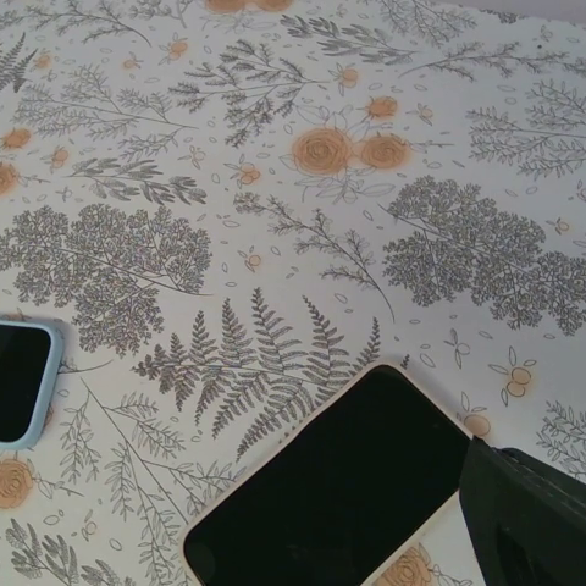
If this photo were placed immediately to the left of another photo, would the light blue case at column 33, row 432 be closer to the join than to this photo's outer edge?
No.
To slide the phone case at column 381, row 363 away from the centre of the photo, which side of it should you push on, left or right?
Left.
